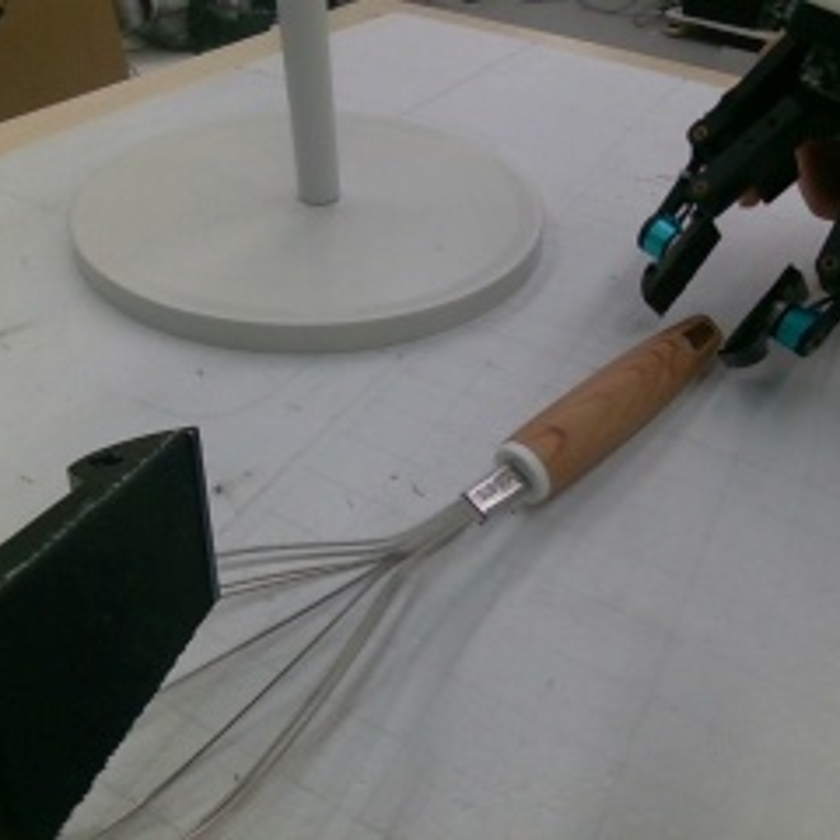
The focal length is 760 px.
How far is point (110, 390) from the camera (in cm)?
25.7
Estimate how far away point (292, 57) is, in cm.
30.6
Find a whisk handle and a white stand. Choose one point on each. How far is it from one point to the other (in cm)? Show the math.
Whisk handle: pixel (565, 442), depth: about 23.1 cm
White stand: pixel (260, 257), depth: about 31.0 cm
Difference across the image: about 13.9 cm
Depth difference = 31.0 - 23.1 = 7.9 cm
Distance = sqrt(difference across the image^2 + depth difference^2) = sqrt(13.9^2 + 7.9^2) = 16.0 cm
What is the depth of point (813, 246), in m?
0.389
